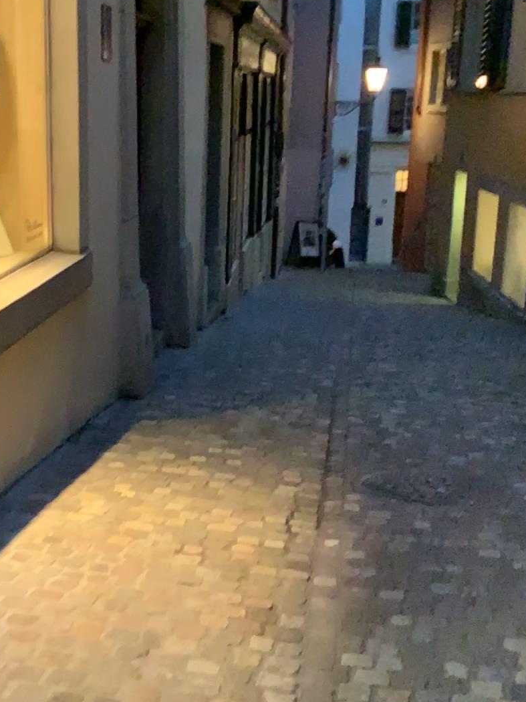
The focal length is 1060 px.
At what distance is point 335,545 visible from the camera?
13.3ft

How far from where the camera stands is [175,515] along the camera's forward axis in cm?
425

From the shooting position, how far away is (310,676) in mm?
2943

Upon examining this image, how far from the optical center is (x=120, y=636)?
121 inches

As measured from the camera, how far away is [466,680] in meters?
2.97
